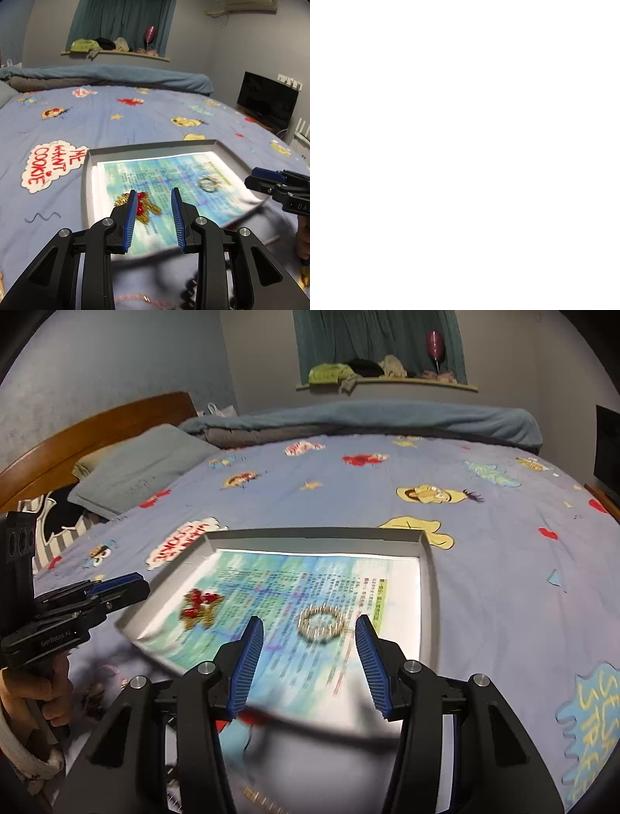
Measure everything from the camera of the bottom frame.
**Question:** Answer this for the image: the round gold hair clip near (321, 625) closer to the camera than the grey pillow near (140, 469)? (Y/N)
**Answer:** Y

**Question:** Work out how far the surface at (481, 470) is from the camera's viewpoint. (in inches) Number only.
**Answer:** 16.8

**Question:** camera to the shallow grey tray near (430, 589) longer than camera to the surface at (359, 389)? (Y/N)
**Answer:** N

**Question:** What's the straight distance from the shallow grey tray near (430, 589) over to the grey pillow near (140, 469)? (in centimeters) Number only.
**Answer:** 104.1

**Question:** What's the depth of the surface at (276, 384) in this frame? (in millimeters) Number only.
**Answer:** 1784

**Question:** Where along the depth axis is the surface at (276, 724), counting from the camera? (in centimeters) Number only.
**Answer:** 13.6

